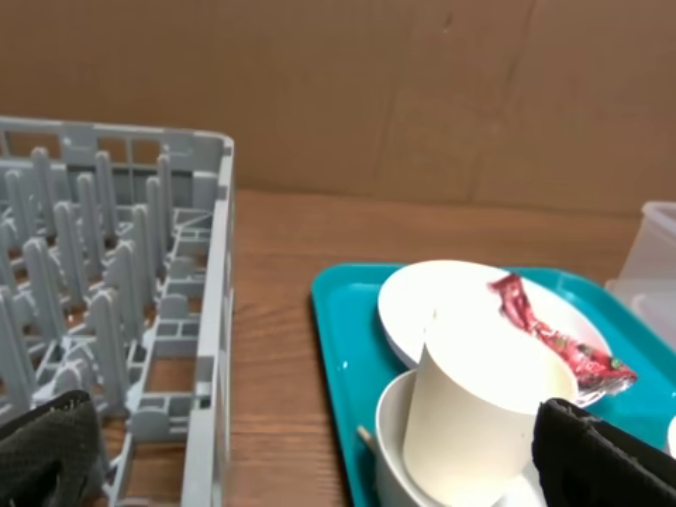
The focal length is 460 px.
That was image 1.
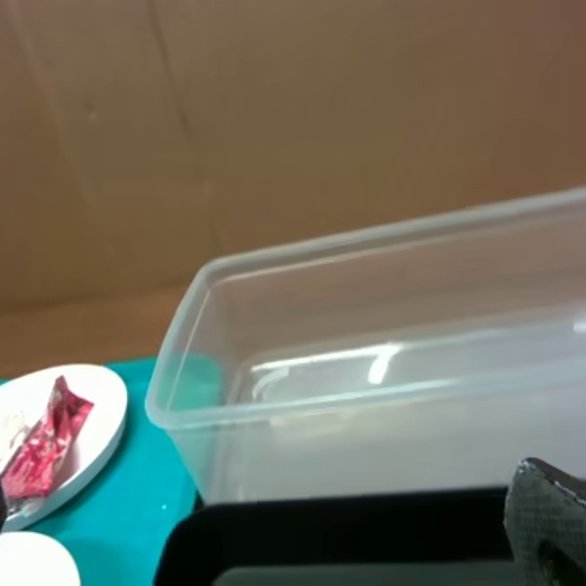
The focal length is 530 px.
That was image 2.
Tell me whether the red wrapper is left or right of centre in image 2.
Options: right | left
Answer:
left
